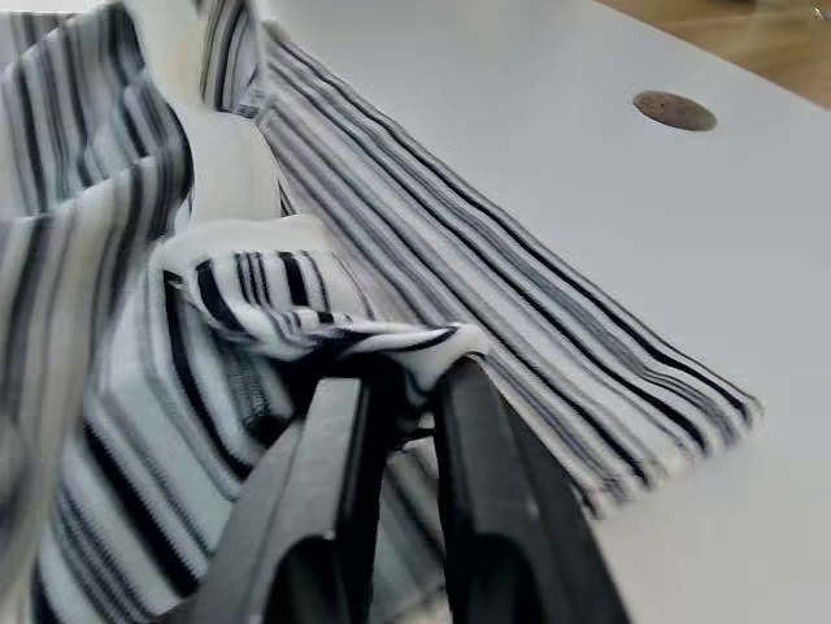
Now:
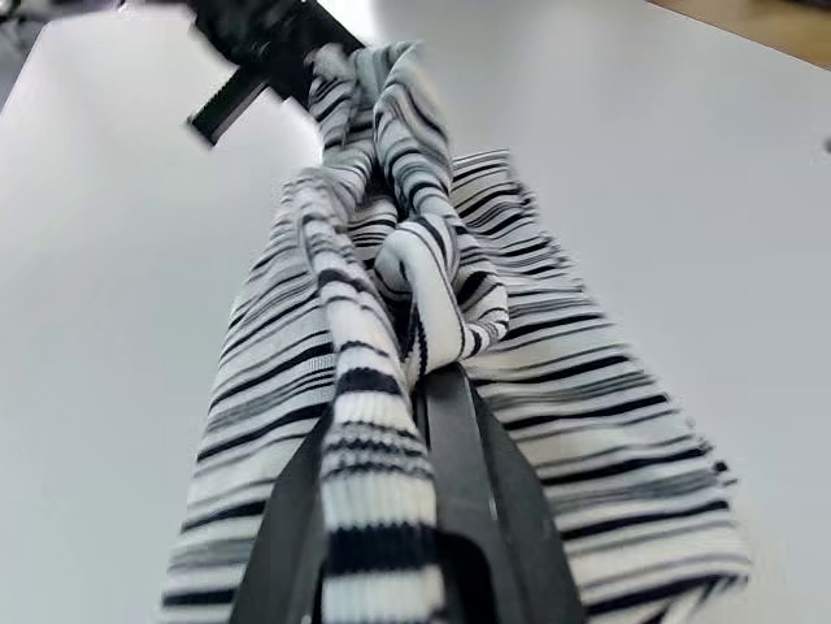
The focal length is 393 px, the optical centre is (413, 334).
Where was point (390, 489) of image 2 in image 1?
moved
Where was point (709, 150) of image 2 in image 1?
[511, 114]
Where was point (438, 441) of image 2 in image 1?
moved
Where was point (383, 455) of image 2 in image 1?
moved
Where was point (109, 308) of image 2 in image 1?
out of view
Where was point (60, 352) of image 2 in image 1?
out of view
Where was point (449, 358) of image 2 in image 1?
moved
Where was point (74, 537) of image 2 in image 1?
out of view
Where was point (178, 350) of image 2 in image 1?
out of view
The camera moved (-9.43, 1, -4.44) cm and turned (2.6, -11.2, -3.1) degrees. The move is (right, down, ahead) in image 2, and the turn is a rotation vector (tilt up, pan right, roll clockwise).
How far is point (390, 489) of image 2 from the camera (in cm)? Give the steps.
Match in image 1: it moved, so can't triangulate
Depth ≈ 5.9 cm
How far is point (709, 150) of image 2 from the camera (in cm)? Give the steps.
Match in image 1: (511, 114)
Lens distortion: small
Without the rotation = (511, 114) rotated by (-2.6, 11.2, 3.1) degrees = (607, 130)
Shift in x = 607 − 709 = -102 px
Pixels from centre = 607 − 413 = 194 px
Depth = (focal length × move right − pixels from centre × move ahead) / shift = (393 × (-9.43) − 194 × (-4.44)) / (-102) = (-3705.99 − (-861.36)) / (-102) = -2844.63 / (-102) = 27.9 cm
